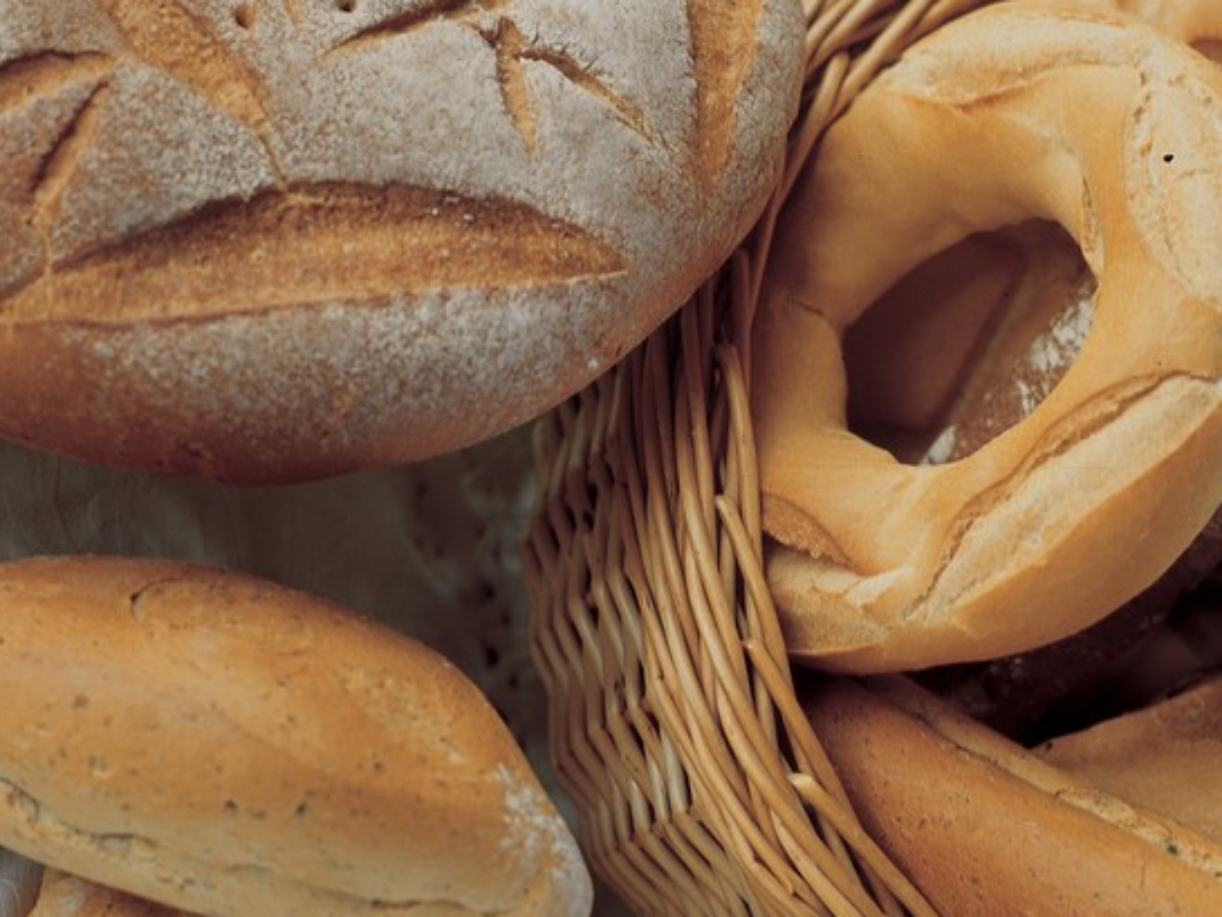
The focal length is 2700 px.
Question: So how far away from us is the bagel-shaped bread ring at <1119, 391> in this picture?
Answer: 64.5 cm.

